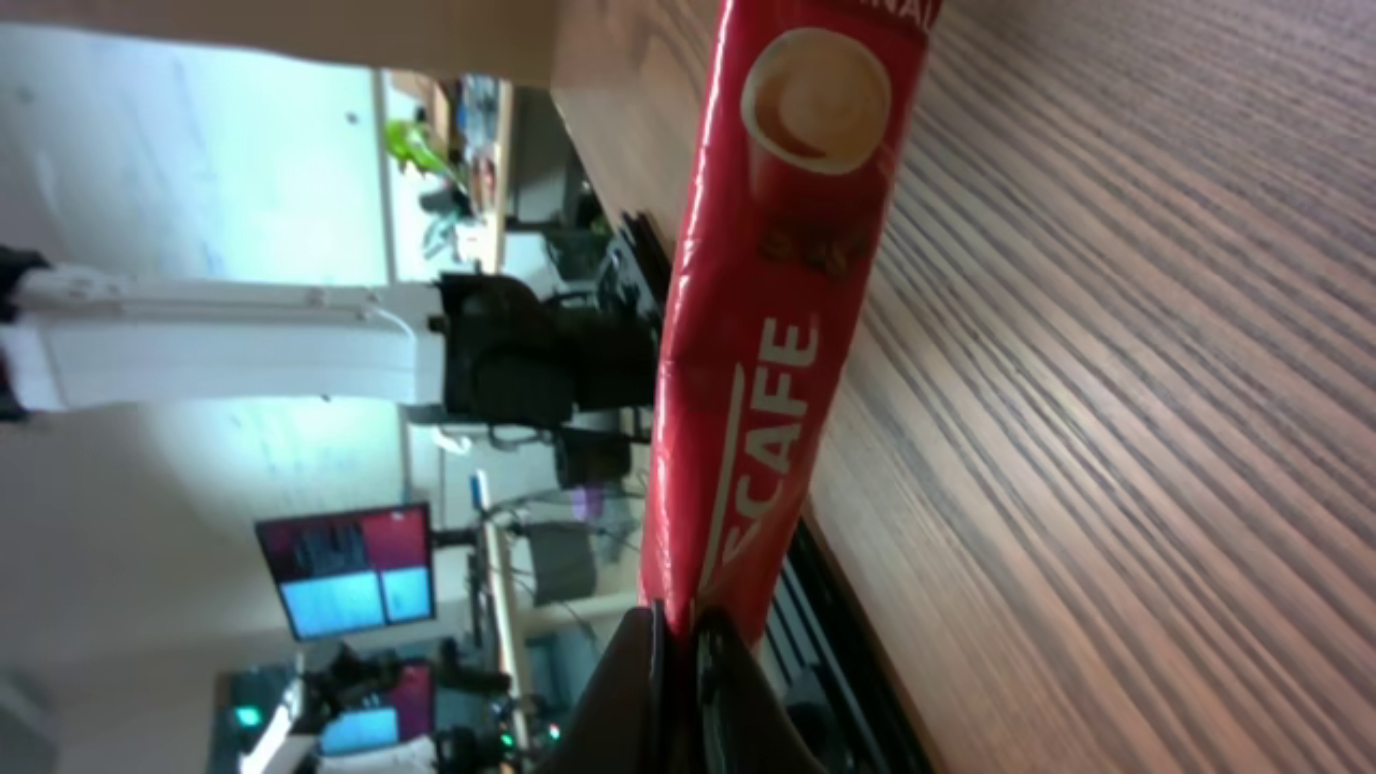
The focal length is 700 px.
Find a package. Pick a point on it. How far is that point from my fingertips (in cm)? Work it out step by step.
Where the fingertips would meet: pixel (679, 641), depth ≈ 9.5 cm
Package: pixel (820, 61), depth ≈ 7.9 cm
Forward = object depth − fingertip depth = 7.9 − 9.5 = -1.6 cm
Right of the fingertips ≈ 1.6 cm
Down from the fingertips ≈ -7.2 cm
Total distance = √(forward² + right² + down²) = √((-1.6)² + 1.6² + (-7.2)²) = 7.5 cm
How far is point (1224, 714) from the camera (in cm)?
17.4
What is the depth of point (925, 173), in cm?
26.2
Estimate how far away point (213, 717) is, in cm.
358.8
